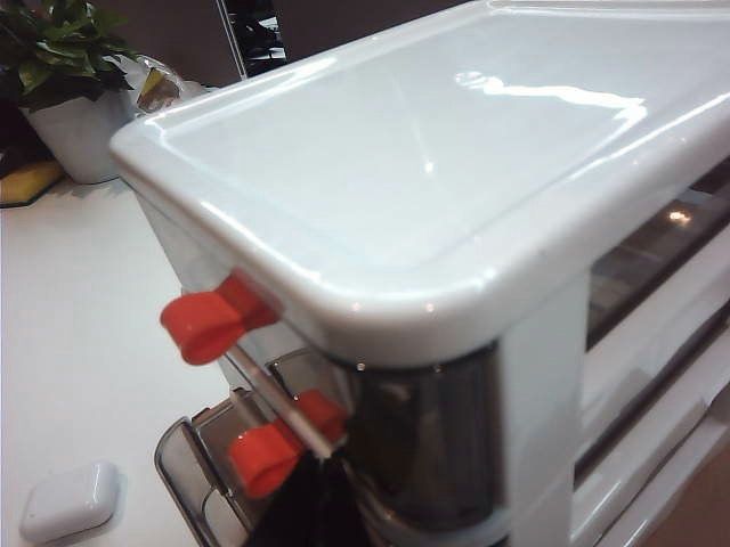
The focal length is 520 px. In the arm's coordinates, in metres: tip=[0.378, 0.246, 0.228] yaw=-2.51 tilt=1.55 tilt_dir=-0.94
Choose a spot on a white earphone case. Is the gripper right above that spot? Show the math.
White earphone case: at (69, 501)
Where the gripper would land: (323, 473)
Gap right in the picture: about -0.206 m
Gap up in the picture: about 0.131 m (measured parallel to the ground, though from here the point appears below the landing spot)
Picture right, in the arm's axes = (cos(yaw), sin(yaw)) = (cos(-2.51), sin(-2.51)) = (-0.807, -0.590)
Picture up, in the arm's axes = (-sin(yaw), cos(yaw)) = (0.590, -0.807)
Move = gap right * picture right + gap up * picture up = -0.206 * (-0.807, -0.590) + 0.131 * (0.590, -0.807) = (0.244, 0.016) m
New position = tip + move = (0.378, 0.246) + (0.244, 0.016) = (0.622, 0.262) m
Distance to move = sqrt(0.244^2 + 0.016^2) = 0.245 m
Lined up (within 0.02 m)? 0.245 >= 0.02, so no
